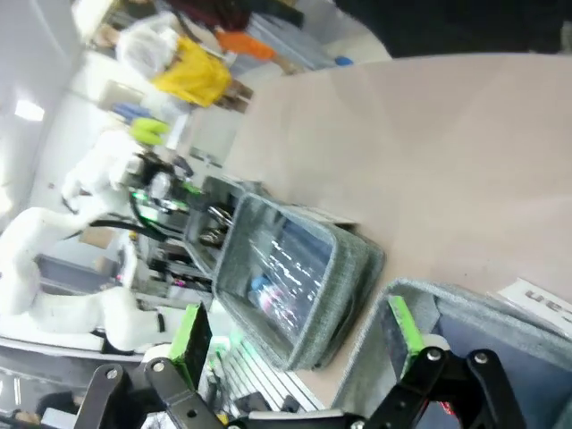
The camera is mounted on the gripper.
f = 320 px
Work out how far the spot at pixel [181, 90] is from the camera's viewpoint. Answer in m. 2.255 meters
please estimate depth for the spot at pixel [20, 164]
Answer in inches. 121.7 inches
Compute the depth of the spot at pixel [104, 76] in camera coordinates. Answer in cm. 430.7 centimeters
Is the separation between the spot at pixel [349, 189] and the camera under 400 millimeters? No
